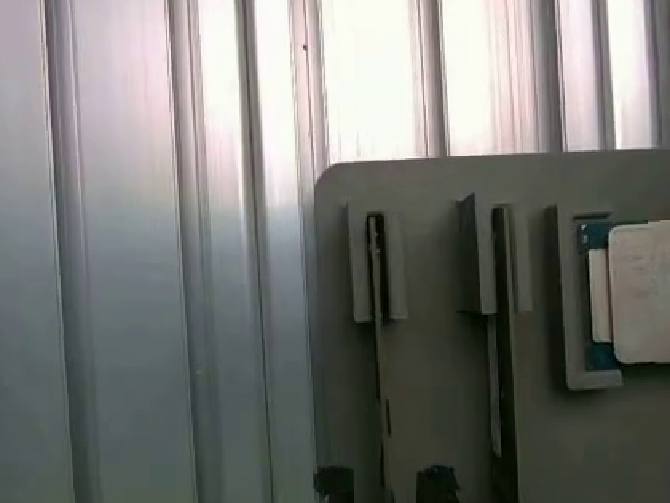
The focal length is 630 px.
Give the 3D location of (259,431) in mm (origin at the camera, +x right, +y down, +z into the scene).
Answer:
(-25, 59, 203)

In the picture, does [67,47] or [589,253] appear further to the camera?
[67,47]

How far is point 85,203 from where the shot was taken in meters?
0.207

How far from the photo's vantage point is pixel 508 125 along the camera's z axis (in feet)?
0.691

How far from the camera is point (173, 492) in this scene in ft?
0.660

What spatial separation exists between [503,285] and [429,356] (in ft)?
0.119

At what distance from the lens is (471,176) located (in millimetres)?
204

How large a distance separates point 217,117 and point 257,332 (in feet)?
0.236

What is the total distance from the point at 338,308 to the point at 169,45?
4.05 inches

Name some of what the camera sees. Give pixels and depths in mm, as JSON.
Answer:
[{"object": "square processor", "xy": [669, 293], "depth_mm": 188}, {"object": "ram", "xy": [382, 363], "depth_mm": 195}, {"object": "ribbed aluminium table", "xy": [82, 299], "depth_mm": 205}, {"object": "grey holder", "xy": [642, 492], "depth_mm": 197}]

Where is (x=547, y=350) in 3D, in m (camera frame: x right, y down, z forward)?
(0.069, 0.032, 0.199)

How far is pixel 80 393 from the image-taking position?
203 mm

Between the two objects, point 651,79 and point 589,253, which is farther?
point 651,79

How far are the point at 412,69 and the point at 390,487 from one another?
137 mm

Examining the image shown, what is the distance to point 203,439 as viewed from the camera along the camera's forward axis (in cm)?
20.3

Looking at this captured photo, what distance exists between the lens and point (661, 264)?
0.618ft

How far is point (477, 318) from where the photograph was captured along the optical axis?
200mm

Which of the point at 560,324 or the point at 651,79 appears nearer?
the point at 560,324
